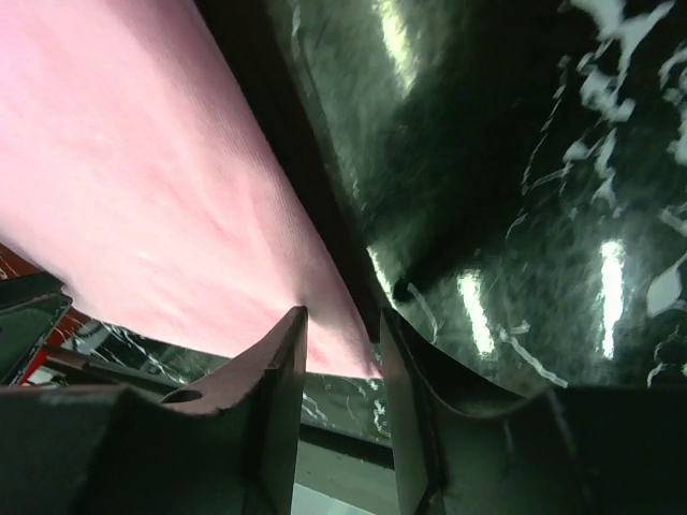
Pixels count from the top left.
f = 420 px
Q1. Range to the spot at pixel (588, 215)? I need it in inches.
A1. 3.8

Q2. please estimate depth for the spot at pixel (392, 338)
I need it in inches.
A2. 4.7

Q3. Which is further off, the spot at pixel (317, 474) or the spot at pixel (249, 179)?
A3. spot at pixel (317, 474)

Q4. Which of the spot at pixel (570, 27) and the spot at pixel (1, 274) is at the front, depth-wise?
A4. spot at pixel (570, 27)

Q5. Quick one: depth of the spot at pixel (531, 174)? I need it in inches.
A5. 3.8

